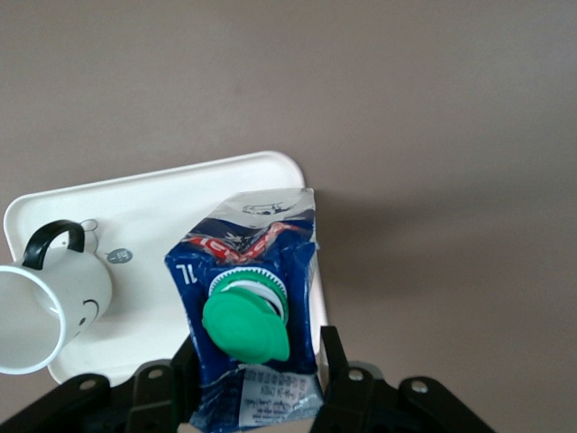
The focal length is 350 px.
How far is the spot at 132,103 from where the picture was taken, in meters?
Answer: 0.337
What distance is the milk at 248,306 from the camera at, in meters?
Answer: 0.120
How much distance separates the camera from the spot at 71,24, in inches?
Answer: 12.9
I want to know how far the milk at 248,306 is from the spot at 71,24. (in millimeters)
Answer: 354
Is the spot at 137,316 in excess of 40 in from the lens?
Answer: Nope.
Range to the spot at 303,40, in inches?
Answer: 12.8
